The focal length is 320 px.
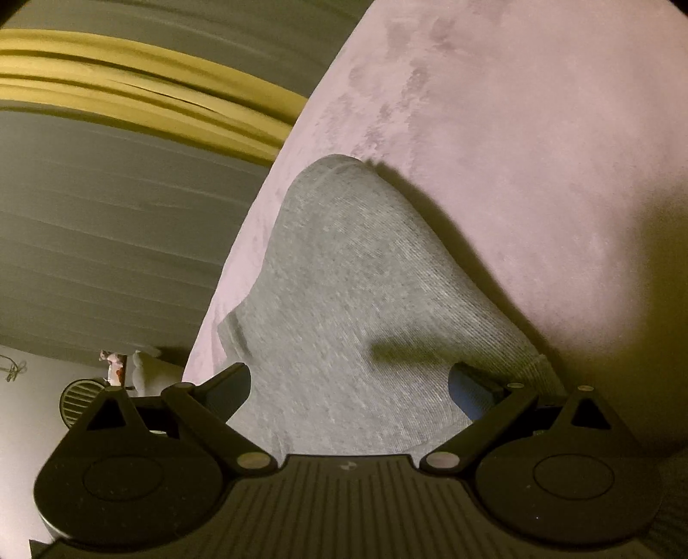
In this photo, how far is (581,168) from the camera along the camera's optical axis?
11.0 centimetres

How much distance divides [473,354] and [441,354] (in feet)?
0.054

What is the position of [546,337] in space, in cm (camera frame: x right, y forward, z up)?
(8.3, 11.7, -1.7)

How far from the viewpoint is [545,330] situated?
0.387ft

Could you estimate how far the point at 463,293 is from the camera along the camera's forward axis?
0.129 metres

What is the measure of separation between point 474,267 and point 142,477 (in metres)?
0.157

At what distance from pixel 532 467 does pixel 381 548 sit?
3.5cm

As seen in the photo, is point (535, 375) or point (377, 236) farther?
point (377, 236)

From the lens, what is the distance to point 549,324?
0.383ft

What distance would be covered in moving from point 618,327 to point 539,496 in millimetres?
87

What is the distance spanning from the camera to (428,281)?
0.142 metres

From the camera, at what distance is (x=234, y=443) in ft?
0.208

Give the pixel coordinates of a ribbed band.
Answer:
(516, 344)

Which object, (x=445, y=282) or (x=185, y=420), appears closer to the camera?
(x=185, y=420)

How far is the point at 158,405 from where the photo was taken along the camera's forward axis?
0.079m

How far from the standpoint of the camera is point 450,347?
12.9cm

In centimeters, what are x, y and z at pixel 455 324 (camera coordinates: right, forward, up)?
(4.4, 12.8, -1.1)

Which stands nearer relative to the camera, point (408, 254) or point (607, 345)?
point (607, 345)
